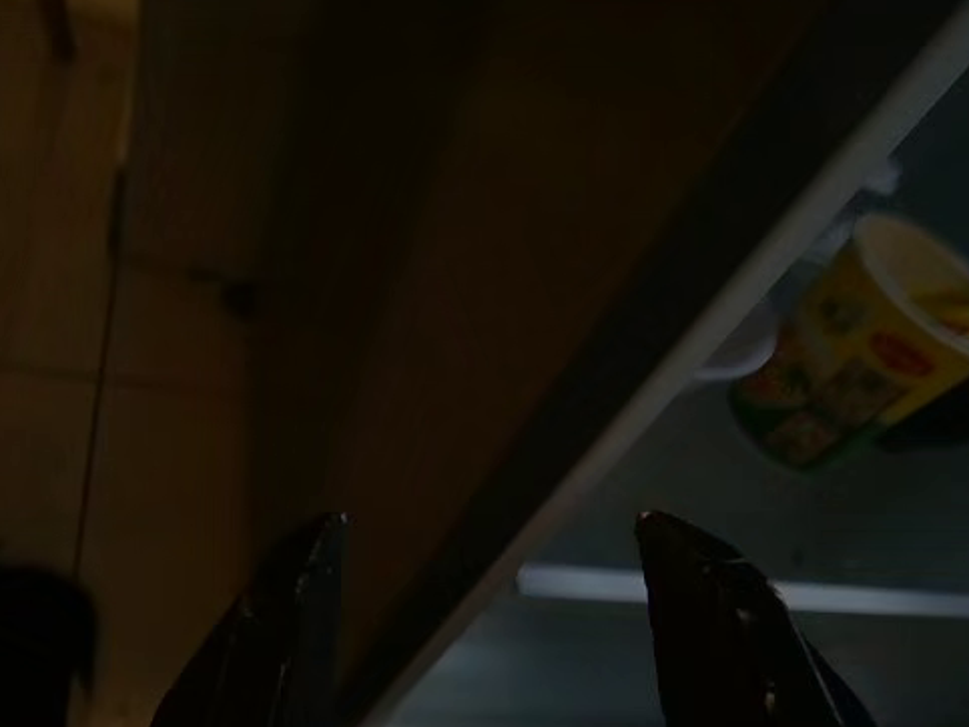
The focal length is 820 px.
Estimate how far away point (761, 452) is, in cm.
42.5
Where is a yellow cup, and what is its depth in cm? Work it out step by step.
Pixel: (859, 344)
Edge pixels: (799, 469), (960, 259)
Span in pixels = √((960 - 799)² + (469 - 259)²) = 265 px
Physical span ≈ 12.5 cm
Depth = focal length · physical span / span in pixels = 820 · 12.5 / 265 = 38.7 cm
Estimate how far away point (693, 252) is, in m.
0.178
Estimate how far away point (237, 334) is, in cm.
87.6
